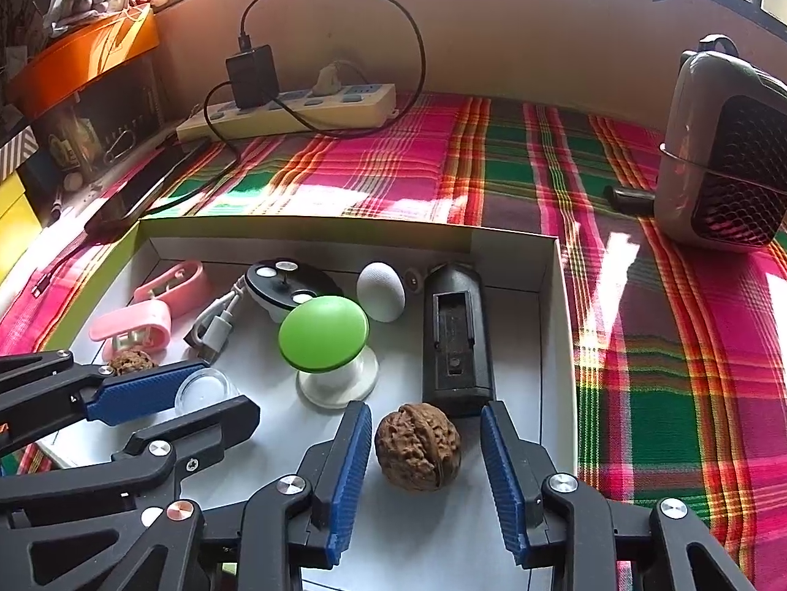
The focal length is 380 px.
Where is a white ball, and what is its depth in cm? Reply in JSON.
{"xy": [379, 284], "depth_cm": 15.4}
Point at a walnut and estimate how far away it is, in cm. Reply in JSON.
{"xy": [419, 447], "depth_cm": 11.0}
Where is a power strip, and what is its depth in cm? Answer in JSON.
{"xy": [368, 104], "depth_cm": 30.4}
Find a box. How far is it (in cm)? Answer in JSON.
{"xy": [426, 558], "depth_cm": 10.7}
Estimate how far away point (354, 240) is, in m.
0.172
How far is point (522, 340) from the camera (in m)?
0.161
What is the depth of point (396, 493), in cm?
12.2
